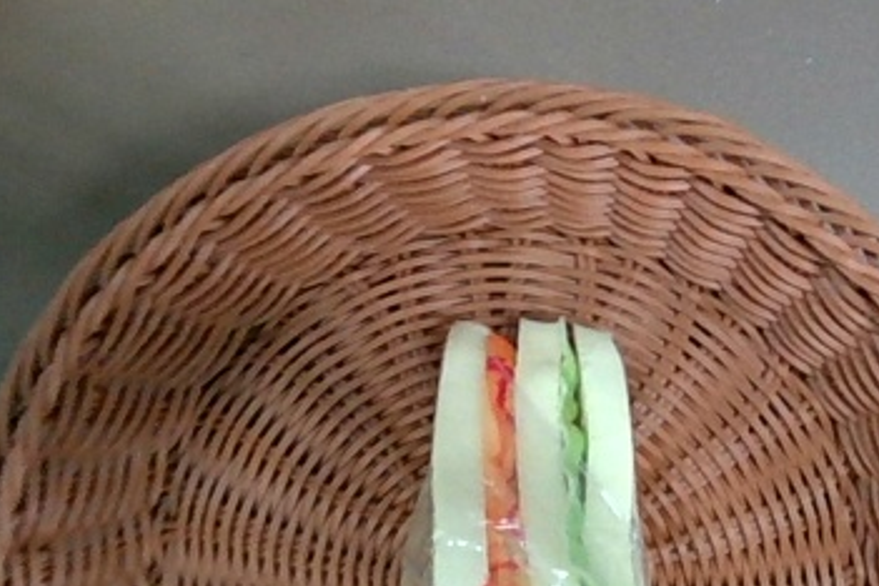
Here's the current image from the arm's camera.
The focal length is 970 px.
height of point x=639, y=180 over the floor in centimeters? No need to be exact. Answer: 4 centimetres
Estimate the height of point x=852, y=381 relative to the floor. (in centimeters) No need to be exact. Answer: 3 centimetres
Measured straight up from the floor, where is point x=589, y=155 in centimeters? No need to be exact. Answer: 5 centimetres
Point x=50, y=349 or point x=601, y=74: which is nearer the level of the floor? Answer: point x=601, y=74
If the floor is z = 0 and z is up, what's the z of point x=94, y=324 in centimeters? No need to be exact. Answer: 5 centimetres
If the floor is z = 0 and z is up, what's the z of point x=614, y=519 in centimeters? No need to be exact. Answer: 6 centimetres
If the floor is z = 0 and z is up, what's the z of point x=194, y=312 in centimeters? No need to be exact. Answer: 3 centimetres
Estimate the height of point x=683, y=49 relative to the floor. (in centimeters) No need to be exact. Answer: 0 centimetres
